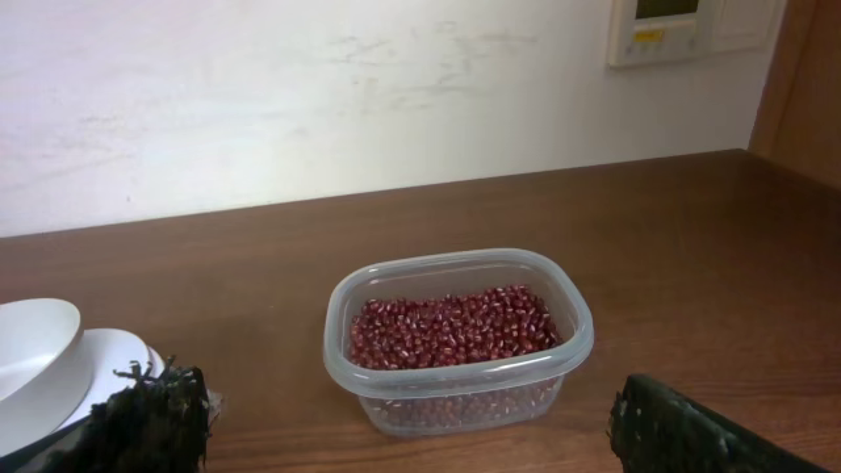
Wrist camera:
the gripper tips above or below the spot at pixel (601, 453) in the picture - above
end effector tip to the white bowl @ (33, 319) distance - 33.8 cm
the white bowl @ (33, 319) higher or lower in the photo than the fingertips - higher
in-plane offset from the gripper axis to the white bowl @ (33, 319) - 27.1 cm to the left; 10.6 cm down
